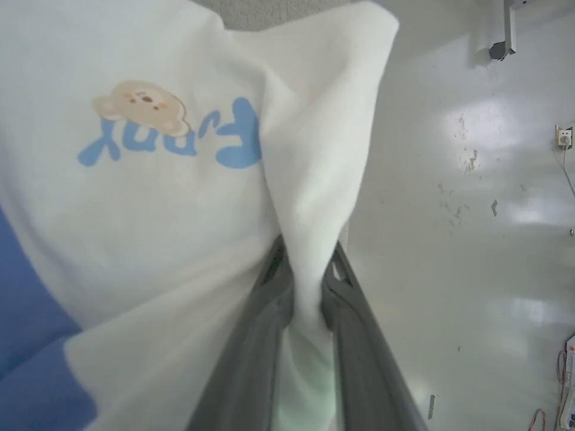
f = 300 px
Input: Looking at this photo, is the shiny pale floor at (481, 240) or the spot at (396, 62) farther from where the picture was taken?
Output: It's the shiny pale floor at (481, 240).
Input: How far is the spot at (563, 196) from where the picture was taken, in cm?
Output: Roughly 135.3 cm.
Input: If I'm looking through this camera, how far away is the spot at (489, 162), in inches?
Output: 39.0 in, roughly.
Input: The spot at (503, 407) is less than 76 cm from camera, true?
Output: Nope
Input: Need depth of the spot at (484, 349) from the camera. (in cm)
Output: The spot at (484, 349) sits about 97.4 cm away.
